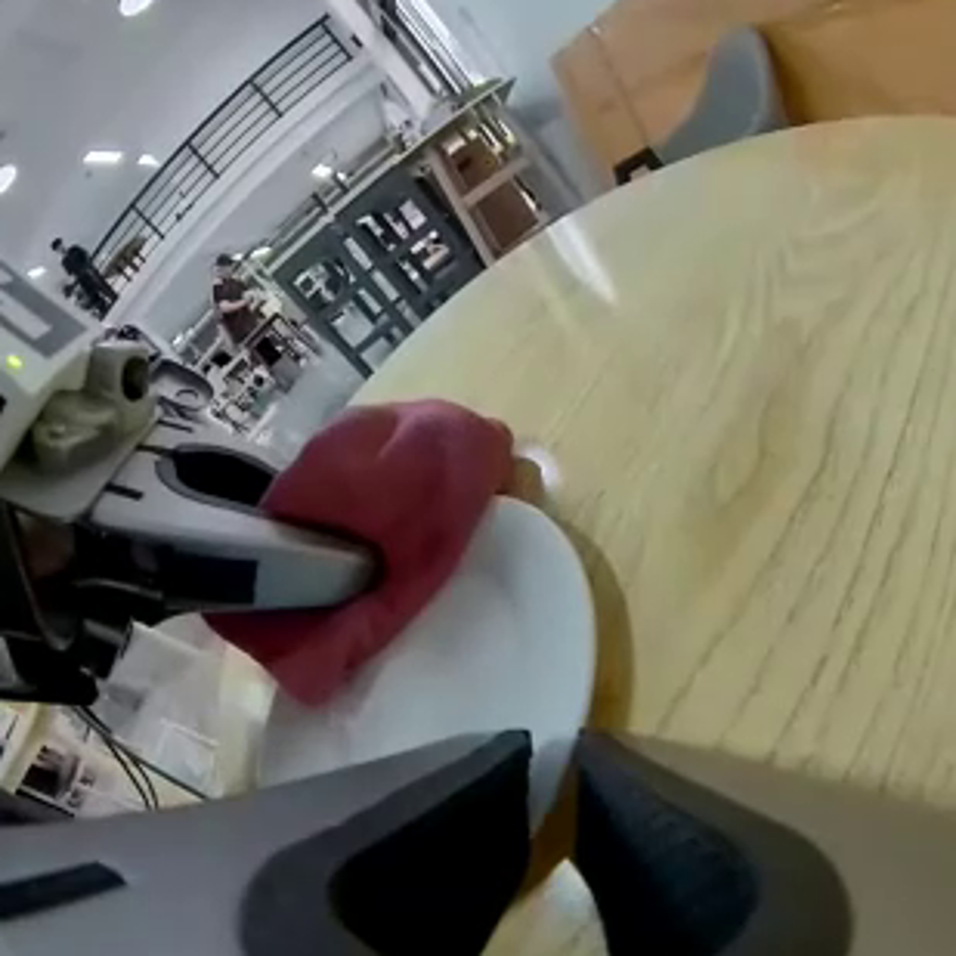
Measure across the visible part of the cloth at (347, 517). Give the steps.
Actual size ≈ 7.6 cm
Edges: (289, 467), (434, 593)
Apparent size = √((434 - 289)² + (593 - 467)²) = 192 px
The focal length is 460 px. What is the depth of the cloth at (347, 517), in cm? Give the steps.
Distance = focal length × actual size / apparent size = 460 × 7.6 / 192 = 18.2 cm
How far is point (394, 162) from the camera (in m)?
1.746
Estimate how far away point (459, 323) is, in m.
0.408
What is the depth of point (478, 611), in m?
0.150
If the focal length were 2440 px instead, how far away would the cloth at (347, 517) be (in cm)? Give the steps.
Distance = focal length × actual size / apparent size = 2440 × 7.6 / 192 = 96.6 cm
